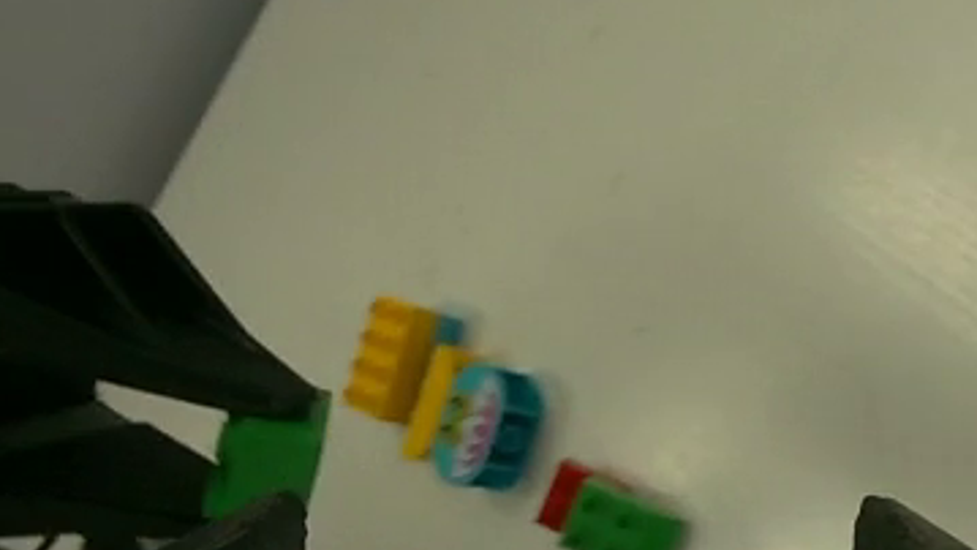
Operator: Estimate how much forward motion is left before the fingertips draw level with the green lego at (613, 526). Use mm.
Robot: 173 millimetres
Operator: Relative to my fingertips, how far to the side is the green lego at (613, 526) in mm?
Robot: right by 3 millimetres
